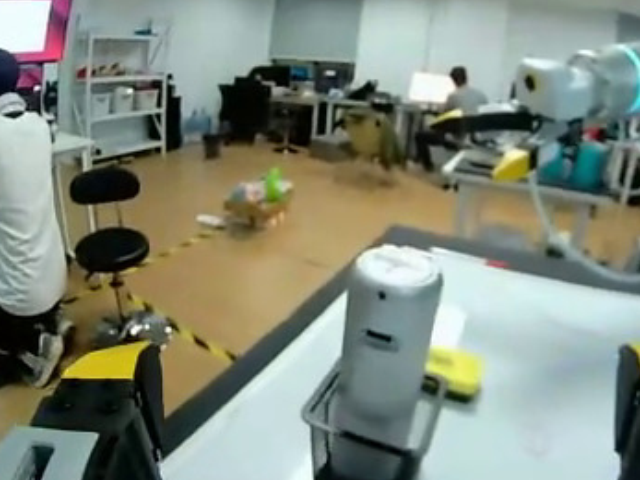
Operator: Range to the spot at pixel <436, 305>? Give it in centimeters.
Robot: I'd estimate 19.7 cm.
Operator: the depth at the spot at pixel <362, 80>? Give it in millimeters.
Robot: I'd say 4893 mm.
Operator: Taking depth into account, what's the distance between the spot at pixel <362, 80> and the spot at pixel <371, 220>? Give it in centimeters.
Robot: It comes to 274.0 cm.
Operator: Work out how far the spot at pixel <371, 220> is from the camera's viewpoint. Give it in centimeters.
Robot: I'd estimate 299.6 cm.
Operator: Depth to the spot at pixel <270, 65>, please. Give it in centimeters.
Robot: 546.4 cm.
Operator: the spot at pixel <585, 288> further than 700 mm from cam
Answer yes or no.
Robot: no
